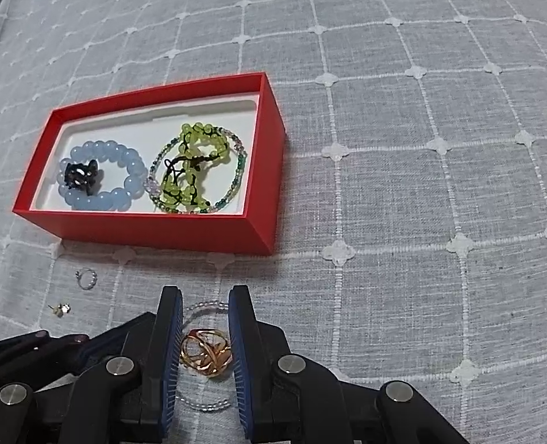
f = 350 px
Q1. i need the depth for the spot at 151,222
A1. 17.9 cm

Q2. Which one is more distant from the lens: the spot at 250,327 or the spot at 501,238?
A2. the spot at 501,238

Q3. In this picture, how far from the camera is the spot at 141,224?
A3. 18.6 cm

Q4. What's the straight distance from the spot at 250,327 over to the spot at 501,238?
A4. 16.3 cm

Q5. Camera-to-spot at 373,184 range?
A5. 21.2 cm

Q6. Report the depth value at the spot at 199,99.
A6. 21.4 cm

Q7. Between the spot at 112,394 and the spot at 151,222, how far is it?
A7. 12.5 cm

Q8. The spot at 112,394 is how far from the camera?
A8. 6.4 cm

